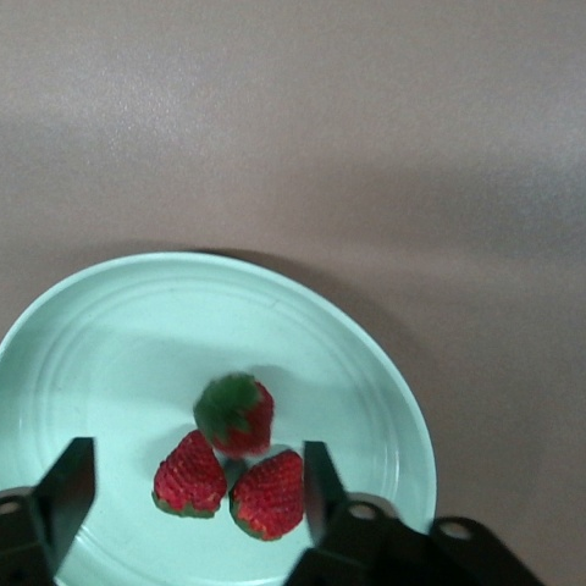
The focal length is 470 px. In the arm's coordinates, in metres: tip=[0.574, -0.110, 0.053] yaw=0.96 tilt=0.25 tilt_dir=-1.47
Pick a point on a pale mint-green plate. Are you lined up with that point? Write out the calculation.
Pale mint-green plate: at (103, 354)
Where the gripper would land: (217, 430)
Offset right in the picture ≈ -0.058 m
Offset up in the picture ≈ 0.023 m
Picture right, in the arm's axes = (cos(yaw), sin(yaw)) = (cos(0.96), sin(0.96)) = (0.574, 0.819)
Picture up, in the arm's axes = (-sin(yaw), cos(yaw)) = (-0.819, 0.574)
Move = offset right × picture right + offset up × picture up = -0.058 × (0.574, 0.819) + 0.023 × (-0.819, 0.574) = (-0.052, -0.034) m
Goal = tip + move = (0.574, -0.110) + (-0.052, -0.034) = (0.522, -0.144) m
Length of the move = √((-0.052)² + (-0.034)²) = 0.062 m
Lined up (within 0.02 m)? 0.062 ≥ 0.02, so no
